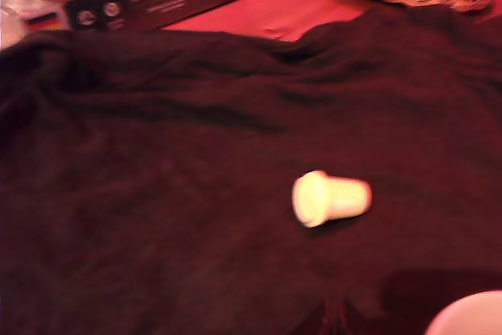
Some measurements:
If you covered the half of the photo that doesn't show the part of the flat dark box at (156, 2), which half would stay visible, left or right? -> left
Pushing it toward the image centre, which direction does the flat dark box at (156, 2) go: left or right? -> right
Which side edge of the frame is the single capsule at (330, 197) farthest from: left or right? -> left
If the right half of the photo were blacked out, could you still see the single capsule at (330, 197)? -> no
